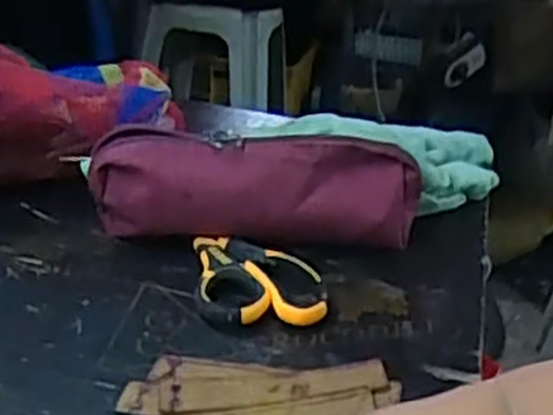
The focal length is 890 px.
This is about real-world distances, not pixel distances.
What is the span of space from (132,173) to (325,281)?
14.5cm

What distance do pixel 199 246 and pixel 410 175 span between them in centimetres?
15.3

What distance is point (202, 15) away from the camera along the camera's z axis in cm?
191.5

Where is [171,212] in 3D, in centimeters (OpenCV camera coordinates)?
(-7.0, 0.3, 59.0)

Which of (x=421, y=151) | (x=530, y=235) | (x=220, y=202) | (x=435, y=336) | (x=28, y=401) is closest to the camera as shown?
(x=28, y=401)

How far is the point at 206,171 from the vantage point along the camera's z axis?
23.07 inches

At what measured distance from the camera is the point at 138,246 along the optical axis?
23.59 inches

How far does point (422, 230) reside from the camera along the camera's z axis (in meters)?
0.656

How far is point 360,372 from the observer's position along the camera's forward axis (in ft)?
1.623

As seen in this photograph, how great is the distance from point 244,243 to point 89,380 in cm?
15.3

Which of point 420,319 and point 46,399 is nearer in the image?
point 46,399

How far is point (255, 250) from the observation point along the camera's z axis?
0.582 metres

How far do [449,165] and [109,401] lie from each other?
33.6 cm

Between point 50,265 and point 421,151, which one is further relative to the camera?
point 421,151

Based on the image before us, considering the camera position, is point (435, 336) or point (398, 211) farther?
point (398, 211)

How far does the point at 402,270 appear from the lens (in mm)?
596

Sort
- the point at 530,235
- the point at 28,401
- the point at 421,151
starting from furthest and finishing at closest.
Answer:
the point at 530,235 → the point at 421,151 → the point at 28,401

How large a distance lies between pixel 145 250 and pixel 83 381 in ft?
0.441

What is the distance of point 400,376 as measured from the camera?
49.9 centimetres

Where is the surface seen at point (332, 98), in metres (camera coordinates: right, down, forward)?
(0.143, -0.277, 2.252)

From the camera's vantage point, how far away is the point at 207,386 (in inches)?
18.78

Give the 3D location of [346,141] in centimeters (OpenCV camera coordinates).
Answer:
(4.8, -4.5, 60.4)

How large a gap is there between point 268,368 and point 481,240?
0.739 ft
